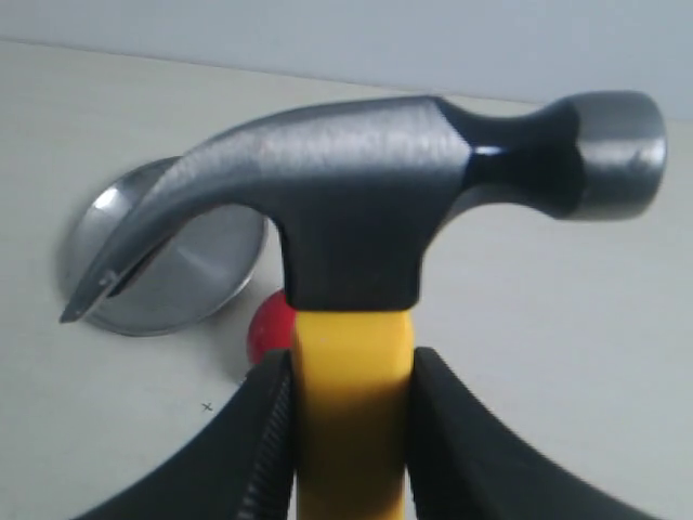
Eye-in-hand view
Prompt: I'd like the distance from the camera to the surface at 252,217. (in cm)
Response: 54.6 centimetres.

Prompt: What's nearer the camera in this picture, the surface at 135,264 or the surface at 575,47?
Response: The surface at 135,264.

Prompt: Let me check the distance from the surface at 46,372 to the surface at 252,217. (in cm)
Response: 23.9 centimetres.

